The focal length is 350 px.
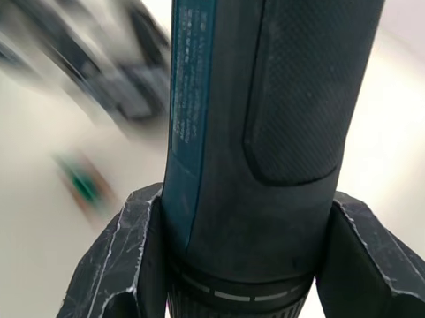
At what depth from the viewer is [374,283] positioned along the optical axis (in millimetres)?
62

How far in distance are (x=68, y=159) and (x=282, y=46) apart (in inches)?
11.12

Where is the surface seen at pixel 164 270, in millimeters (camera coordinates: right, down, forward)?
(-11, 26, 81)

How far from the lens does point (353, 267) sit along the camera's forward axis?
0.07 meters

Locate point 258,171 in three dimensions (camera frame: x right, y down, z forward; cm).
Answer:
(0.8, 0.2, 6.2)

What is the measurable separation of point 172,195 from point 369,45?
47 mm

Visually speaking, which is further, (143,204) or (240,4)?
(143,204)

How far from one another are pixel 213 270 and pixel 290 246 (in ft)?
0.05

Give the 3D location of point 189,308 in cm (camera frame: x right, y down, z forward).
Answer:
(-0.5, 3.4, 8.1)

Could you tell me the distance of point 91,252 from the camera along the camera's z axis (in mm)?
66

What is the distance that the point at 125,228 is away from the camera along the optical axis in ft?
0.23

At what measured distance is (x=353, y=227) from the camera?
0.232ft

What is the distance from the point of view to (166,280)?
0.270ft

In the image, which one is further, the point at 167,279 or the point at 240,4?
the point at 167,279

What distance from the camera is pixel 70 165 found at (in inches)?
11.80

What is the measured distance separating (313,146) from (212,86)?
2.1 centimetres

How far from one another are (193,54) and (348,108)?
0.03 meters

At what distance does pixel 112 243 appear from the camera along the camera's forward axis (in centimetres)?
6.7

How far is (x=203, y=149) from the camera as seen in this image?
0.208 ft

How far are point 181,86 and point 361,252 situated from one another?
0.151 ft
